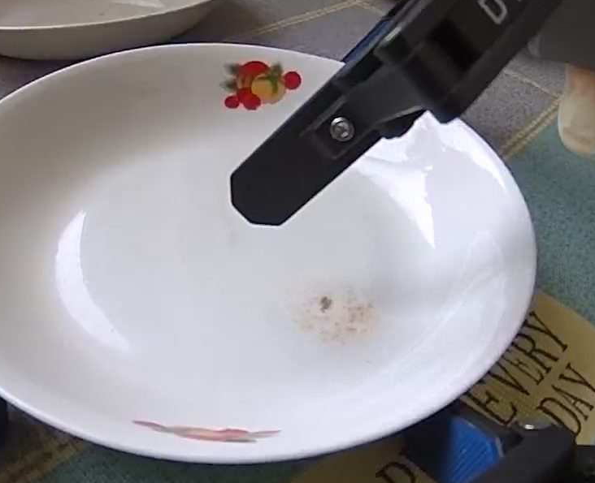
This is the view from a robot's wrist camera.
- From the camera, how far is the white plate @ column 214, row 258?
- About 18.4 cm.
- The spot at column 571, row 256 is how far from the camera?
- About 21.4 cm.
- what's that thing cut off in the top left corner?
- it's part of another pale dish or plate.
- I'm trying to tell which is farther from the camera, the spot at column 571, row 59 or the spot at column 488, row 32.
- The spot at column 571, row 59.
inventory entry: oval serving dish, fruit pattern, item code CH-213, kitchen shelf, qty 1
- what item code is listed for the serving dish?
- the item code is CH-213.
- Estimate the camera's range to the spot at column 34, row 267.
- About 16.7 cm.
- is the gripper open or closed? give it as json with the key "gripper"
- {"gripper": "open"}
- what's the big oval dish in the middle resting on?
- a patterned tablecloth with printed words
